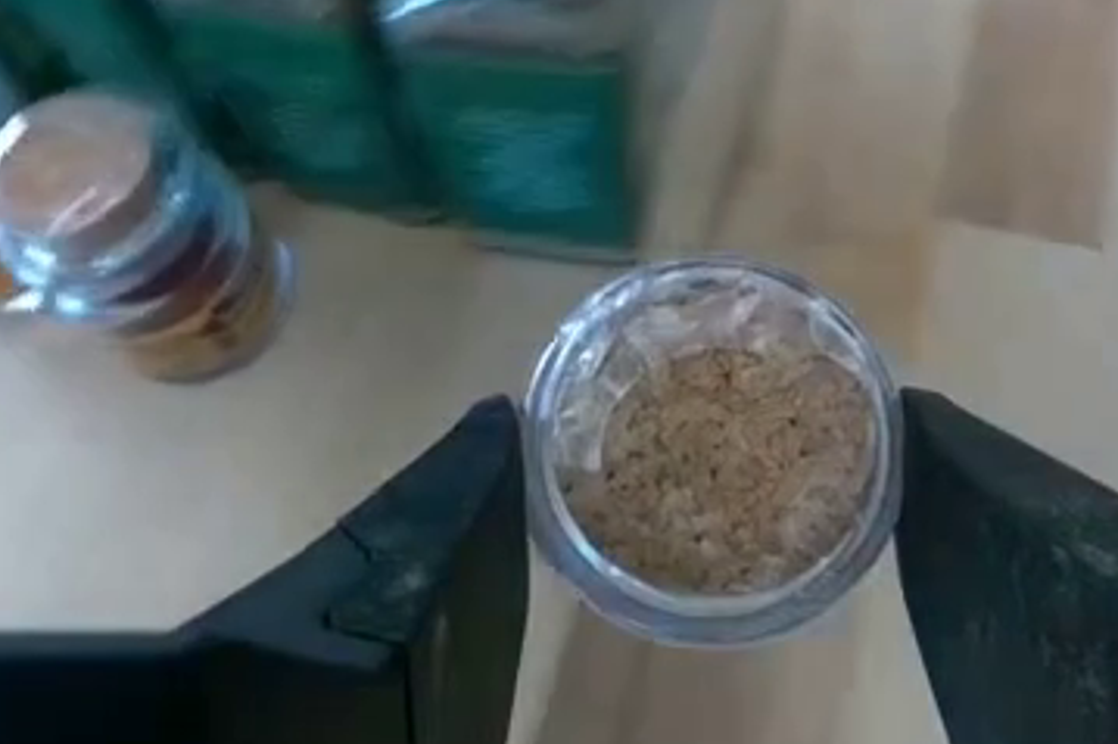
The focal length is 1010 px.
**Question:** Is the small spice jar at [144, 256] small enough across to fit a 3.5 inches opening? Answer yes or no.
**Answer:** yes

